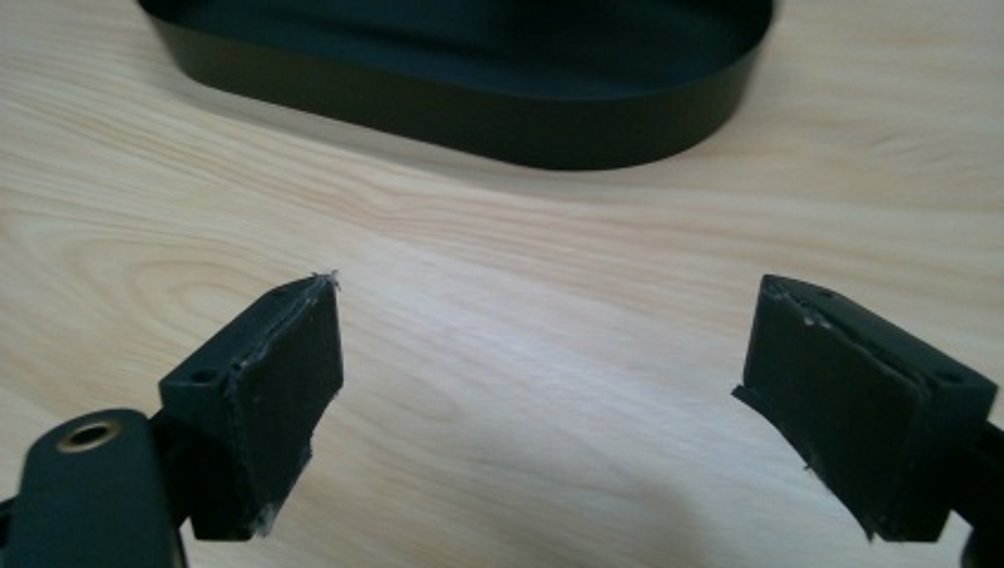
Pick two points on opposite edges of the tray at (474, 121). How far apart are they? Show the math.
Physical span ≈ 22.6 cm
Edge pixels: (209, 85), (747, 85)
Apparent span = 747 - 209 = 538 px
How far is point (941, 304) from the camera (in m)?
0.14
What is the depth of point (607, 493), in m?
0.12
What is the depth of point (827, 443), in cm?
7.8
